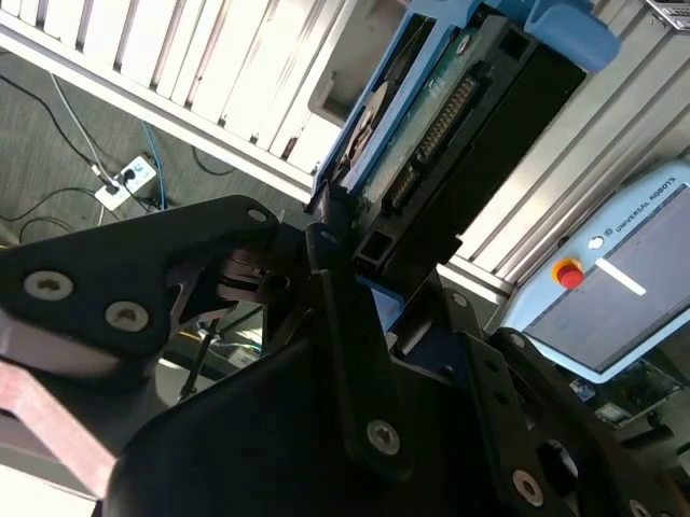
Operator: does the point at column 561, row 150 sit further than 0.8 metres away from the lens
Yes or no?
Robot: no
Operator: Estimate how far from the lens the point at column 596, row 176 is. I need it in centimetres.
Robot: 51 centimetres
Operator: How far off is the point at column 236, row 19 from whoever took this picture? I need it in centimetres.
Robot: 43 centimetres
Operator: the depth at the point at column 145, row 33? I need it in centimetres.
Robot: 44 centimetres
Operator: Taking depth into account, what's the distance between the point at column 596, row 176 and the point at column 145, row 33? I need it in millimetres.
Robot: 533 millimetres
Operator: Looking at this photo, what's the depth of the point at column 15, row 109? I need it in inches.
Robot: 52 inches
